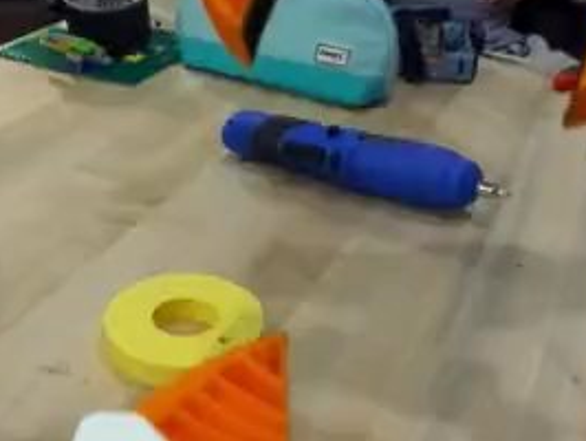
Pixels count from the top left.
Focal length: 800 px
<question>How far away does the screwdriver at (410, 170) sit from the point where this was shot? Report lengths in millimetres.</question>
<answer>About 584 mm.</answer>
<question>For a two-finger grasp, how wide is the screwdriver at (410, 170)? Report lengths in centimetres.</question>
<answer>Something like 4.2 cm.</answer>
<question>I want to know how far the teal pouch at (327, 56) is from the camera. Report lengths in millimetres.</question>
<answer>About 753 mm from the camera.</answer>
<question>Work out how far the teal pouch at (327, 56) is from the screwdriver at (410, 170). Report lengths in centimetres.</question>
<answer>22.5 cm or so.</answer>
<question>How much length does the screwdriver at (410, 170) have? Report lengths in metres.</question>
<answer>0.224 m, roughly.</answer>
